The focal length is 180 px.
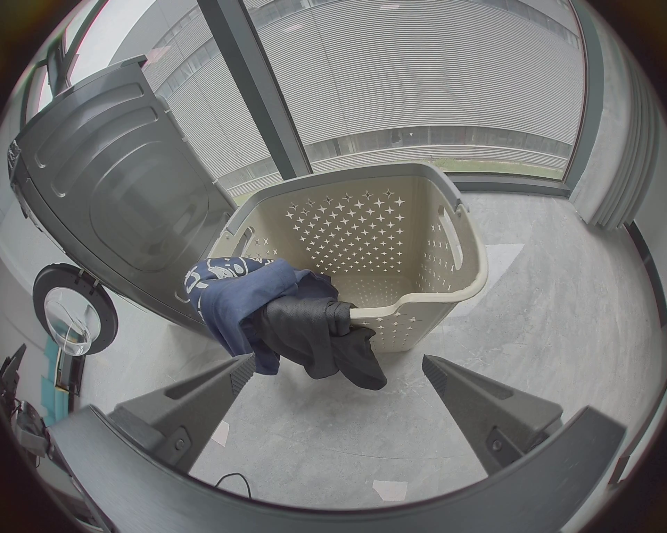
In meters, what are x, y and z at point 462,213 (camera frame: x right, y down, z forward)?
(0.155, -0.064, 0.186)

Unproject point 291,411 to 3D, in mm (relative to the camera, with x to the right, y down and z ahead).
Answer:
(-110, 385, 392)

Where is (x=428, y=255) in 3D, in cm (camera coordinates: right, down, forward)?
(18.7, -2.1, 33.0)

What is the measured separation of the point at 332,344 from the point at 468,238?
19.8cm

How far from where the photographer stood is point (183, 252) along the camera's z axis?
0.369 m

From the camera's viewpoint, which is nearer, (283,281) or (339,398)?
(283,281)

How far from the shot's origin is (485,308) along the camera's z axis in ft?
1.335

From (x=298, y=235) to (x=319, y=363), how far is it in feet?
1.014

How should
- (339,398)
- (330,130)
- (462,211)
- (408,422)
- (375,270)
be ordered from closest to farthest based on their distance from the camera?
(462,211) → (408,422) → (339,398) → (375,270) → (330,130)

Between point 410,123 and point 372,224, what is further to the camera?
point 410,123

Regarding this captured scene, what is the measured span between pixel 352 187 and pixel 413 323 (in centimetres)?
25.6

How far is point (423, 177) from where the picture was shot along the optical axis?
264 millimetres

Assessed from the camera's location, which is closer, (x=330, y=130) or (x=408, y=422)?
(x=408, y=422)

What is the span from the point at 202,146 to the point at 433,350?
4.198ft

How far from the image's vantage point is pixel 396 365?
15.77 inches

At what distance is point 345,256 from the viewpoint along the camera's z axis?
0.499m

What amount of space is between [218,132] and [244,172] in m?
0.251

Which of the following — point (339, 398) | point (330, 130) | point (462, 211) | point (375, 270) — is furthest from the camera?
point (330, 130)

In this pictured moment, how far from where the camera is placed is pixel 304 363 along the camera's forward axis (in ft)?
0.825

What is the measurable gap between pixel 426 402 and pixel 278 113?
39.73 inches

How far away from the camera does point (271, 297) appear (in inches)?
8.27

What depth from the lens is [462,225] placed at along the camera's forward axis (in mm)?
188

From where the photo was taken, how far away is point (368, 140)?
66.5 cm
